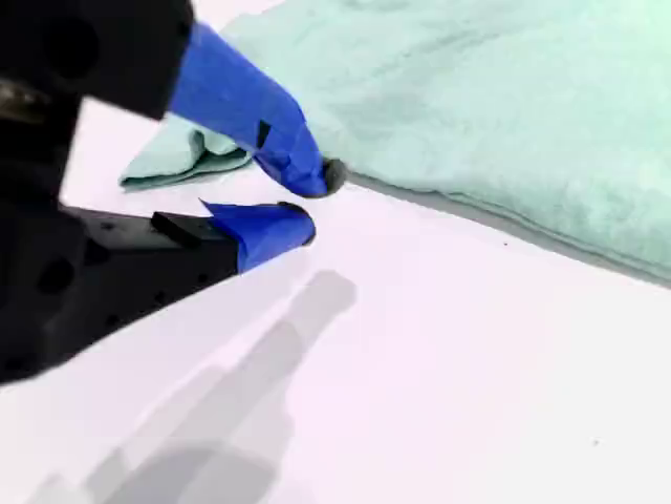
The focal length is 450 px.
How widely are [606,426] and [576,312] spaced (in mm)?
31

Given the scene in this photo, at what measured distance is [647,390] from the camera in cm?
10.1

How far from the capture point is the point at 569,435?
0.100m

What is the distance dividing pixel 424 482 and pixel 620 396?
0.048m

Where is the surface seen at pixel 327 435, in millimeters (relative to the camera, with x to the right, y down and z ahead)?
(-8, 56, 121)

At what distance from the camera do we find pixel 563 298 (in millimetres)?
123

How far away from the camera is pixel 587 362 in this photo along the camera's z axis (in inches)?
4.30

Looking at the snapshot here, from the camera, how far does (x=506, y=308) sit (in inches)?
5.01

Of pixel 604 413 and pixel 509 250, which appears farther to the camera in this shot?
pixel 509 250

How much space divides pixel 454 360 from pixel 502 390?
0.015 meters

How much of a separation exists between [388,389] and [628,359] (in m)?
0.059

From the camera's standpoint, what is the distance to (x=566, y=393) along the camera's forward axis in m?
0.106

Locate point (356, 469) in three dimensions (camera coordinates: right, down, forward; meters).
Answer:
(-0.001, 0.061, 0.112)

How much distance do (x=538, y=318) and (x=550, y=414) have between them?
0.027 meters

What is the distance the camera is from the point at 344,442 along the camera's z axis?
0.387ft

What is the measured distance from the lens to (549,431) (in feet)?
0.335

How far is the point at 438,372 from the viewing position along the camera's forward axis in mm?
122

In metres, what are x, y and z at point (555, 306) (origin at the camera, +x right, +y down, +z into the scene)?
(0.053, 0.019, 0.122)

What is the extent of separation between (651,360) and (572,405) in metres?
0.021
